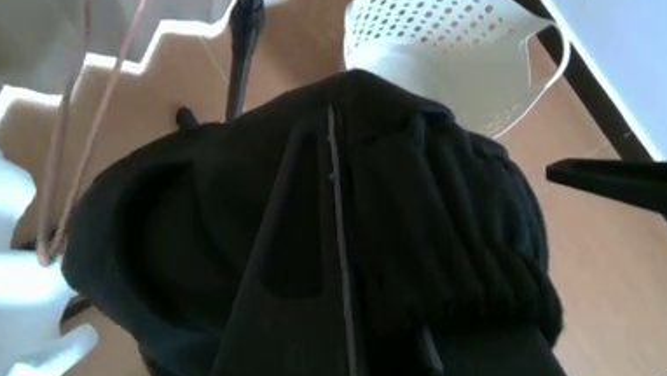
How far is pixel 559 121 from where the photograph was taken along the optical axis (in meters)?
1.592

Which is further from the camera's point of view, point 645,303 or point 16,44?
point 645,303

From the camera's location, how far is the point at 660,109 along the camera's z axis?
141.8 centimetres

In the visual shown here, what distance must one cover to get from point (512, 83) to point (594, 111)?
45.5 centimetres

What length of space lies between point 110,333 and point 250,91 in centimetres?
63.3

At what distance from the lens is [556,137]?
1578 millimetres

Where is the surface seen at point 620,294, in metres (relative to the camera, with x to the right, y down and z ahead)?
(0.734, 0.271, 1.504)

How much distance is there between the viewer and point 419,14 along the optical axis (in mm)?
1342

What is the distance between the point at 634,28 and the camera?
1362 mm

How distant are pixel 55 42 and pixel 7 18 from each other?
170 mm

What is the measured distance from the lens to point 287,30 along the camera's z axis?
4.783ft

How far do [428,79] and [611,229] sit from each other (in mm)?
632

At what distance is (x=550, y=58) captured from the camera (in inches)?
63.91

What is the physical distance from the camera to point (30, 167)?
4.029ft

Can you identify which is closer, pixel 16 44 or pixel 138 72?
pixel 16 44

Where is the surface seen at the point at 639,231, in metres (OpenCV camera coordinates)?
(0.821, 0.115, 1.567)

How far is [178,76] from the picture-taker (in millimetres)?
1365

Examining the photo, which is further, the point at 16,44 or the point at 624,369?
the point at 624,369

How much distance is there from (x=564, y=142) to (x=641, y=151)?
0.191 m

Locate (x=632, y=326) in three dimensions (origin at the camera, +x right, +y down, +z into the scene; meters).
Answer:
(0.755, 0.347, 1.488)

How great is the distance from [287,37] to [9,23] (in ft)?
2.227
